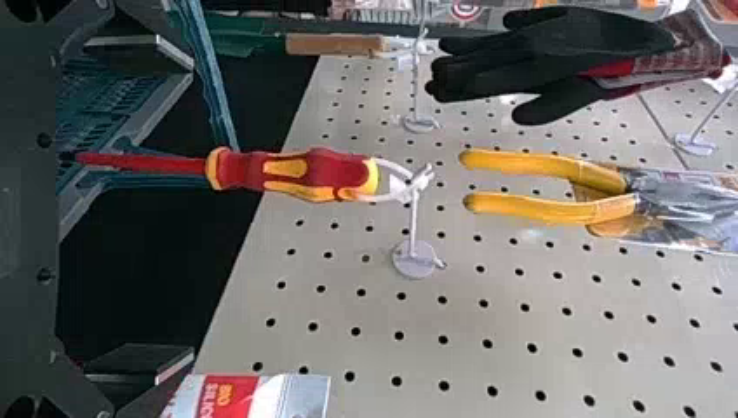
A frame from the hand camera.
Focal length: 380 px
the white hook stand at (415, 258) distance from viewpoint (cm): 29
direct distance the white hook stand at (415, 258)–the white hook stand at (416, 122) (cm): 18
